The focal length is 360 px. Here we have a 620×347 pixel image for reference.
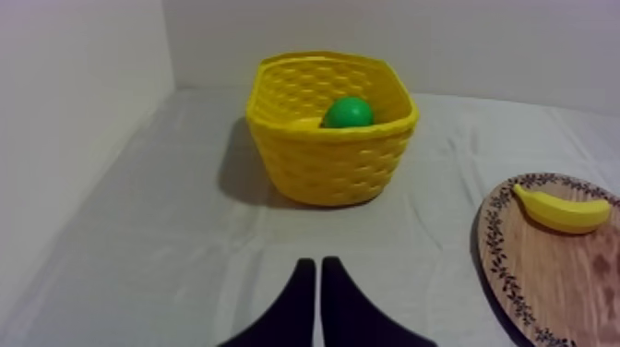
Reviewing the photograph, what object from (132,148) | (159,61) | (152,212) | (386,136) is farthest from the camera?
(159,61)

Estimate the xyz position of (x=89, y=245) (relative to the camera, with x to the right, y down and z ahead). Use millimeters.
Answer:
(-258, 79, 355)

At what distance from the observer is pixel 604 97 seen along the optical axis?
23.25 inches

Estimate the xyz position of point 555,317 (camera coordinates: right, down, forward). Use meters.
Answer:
(0.225, 0.128, 0.250)

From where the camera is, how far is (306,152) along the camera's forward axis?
0.33 metres

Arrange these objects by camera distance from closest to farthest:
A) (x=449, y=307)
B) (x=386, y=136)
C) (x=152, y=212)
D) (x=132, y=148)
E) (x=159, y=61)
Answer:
(x=449, y=307)
(x=386, y=136)
(x=152, y=212)
(x=132, y=148)
(x=159, y=61)

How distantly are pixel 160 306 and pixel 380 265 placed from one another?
21.1cm

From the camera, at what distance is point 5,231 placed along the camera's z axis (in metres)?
0.27

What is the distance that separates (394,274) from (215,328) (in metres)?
0.17

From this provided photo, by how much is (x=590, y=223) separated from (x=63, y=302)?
591 mm

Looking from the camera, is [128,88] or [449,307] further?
[128,88]

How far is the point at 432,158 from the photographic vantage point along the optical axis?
0.47 metres

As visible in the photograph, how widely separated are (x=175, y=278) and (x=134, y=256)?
6.3 centimetres

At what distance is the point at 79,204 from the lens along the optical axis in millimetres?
411

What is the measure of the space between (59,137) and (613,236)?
704mm

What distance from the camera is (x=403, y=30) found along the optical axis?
0.59 m

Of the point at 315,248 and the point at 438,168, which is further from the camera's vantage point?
the point at 438,168

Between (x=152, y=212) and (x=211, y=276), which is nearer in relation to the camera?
(x=211, y=276)

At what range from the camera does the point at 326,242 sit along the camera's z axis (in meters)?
0.36

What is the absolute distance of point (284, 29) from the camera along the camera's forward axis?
61.4 centimetres

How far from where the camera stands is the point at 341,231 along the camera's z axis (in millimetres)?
369

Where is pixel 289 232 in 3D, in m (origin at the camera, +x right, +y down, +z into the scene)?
(-0.021, 0.057, 0.369)

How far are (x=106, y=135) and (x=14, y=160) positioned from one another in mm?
190
